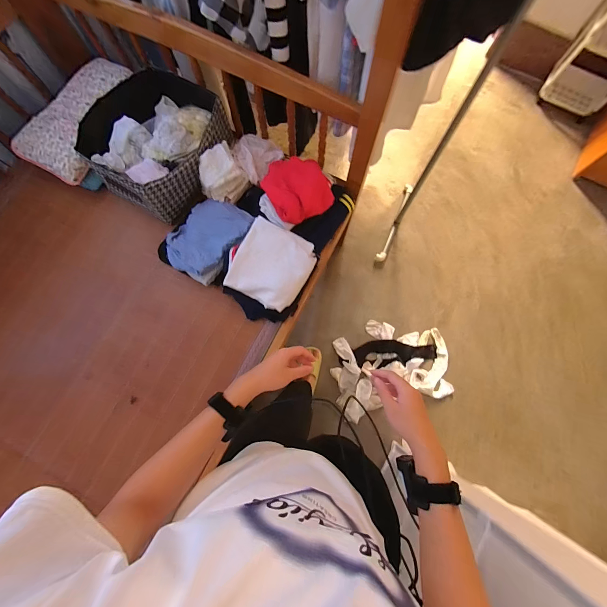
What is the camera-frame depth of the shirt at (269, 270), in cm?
84.1
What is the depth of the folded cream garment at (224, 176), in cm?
92.1
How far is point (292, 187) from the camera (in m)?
0.857
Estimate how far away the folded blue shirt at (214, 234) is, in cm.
90.6
